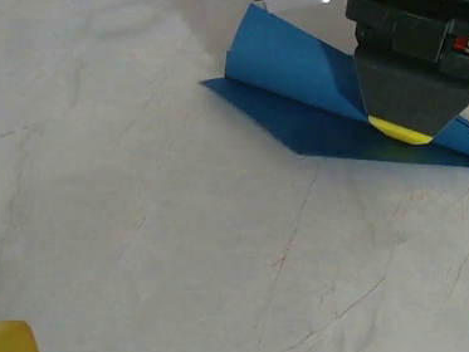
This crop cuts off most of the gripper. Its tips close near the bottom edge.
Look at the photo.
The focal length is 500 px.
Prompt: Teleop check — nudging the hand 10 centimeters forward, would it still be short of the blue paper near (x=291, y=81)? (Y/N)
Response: Y

